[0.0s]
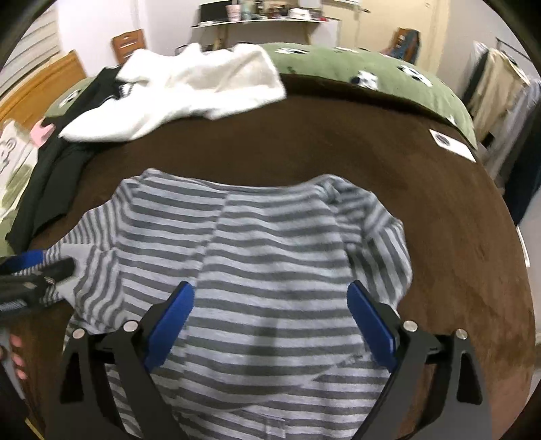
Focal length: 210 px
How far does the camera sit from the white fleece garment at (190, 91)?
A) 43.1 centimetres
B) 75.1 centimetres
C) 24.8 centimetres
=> A) 43.1 centimetres
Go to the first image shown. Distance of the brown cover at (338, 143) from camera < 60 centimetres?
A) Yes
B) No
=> A) Yes
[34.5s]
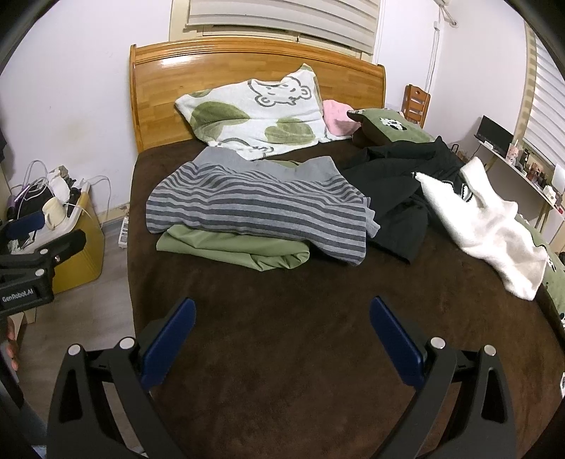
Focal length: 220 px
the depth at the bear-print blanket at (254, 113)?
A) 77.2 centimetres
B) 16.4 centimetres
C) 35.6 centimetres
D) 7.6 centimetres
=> A) 77.2 centimetres
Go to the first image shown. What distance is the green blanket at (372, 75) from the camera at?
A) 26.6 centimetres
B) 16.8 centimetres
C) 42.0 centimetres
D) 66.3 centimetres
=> C) 42.0 centimetres
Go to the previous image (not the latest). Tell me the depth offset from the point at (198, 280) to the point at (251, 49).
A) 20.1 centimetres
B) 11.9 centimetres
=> A) 20.1 centimetres
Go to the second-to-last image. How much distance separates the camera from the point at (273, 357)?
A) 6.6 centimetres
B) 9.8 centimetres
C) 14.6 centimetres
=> C) 14.6 centimetres
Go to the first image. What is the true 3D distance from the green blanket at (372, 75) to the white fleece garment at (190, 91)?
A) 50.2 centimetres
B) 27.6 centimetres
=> A) 50.2 centimetres
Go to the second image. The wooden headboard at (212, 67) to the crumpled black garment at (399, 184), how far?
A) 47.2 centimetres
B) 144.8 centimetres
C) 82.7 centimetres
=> C) 82.7 centimetres
